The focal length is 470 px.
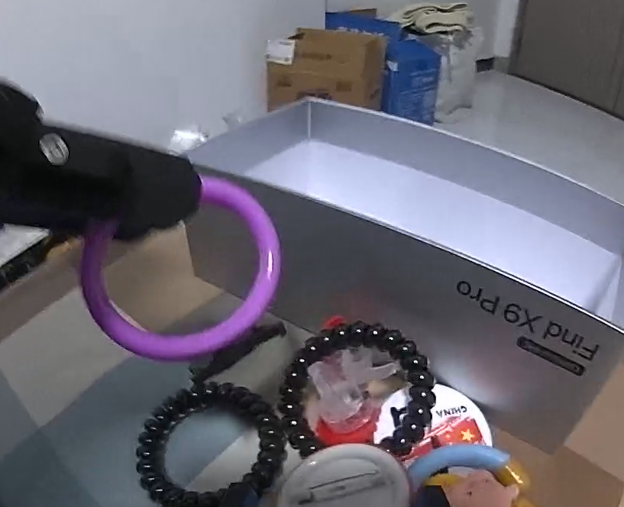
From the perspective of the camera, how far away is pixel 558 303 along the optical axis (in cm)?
11.9

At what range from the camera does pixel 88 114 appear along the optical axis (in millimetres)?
908

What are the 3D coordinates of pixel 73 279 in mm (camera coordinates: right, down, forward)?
(-124, 7, 225)

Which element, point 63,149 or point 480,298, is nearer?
point 63,149

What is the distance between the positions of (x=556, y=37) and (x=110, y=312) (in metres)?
2.593

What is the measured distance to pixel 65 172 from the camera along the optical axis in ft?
0.271

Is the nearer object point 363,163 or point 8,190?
point 8,190

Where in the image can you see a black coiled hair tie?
[211, 448]

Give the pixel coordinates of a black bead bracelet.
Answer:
[360,383]

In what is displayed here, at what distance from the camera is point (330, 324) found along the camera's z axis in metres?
0.169

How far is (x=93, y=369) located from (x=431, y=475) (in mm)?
138

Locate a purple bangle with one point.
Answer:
(180, 269)

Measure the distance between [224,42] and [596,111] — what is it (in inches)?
72.20

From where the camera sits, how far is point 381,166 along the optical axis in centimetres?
24.5

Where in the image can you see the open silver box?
[425, 227]

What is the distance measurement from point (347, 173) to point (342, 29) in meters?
1.210

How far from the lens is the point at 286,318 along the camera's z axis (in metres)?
0.197

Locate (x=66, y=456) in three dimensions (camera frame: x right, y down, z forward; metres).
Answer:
(-0.091, 0.067, 0.143)

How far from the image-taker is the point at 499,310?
0.132 meters

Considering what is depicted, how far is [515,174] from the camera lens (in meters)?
0.203

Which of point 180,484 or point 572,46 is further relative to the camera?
point 572,46
